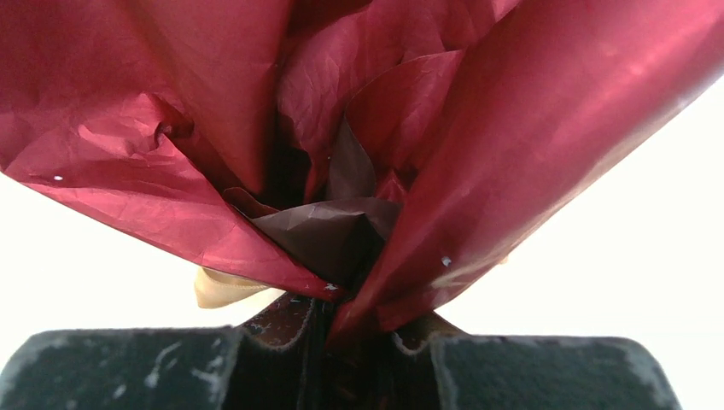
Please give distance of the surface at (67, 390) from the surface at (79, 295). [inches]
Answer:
8.7 in or so.
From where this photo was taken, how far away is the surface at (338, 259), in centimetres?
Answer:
It's roughly 9.9 cm from the lens.
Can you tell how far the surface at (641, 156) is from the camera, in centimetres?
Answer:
It's 35.4 cm away.
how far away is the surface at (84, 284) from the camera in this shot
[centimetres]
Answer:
It's 20.4 cm away.
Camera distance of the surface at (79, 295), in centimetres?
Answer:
Looks like 20.3 cm.
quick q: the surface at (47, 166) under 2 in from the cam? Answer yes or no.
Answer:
no
